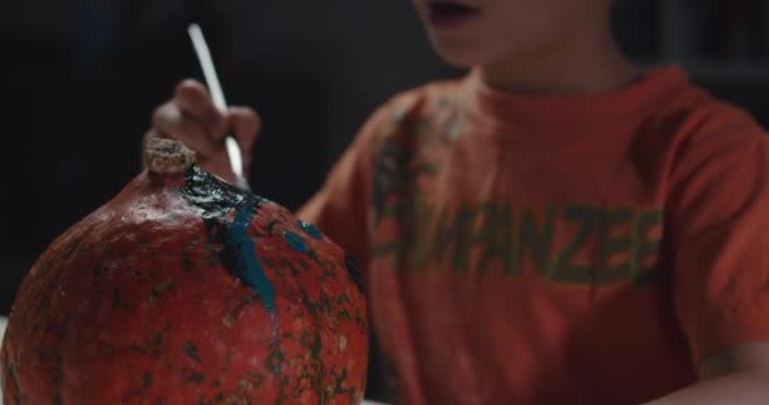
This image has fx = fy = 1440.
How much jaw opening does the paintbrush require?
-> 0.8 centimeters
What's the camera depth reading for the paintbrush?
A) 312.5 centimeters B) 220.5 centimeters C) 109.7 centimeters D) 155.5 centimeters
-> C
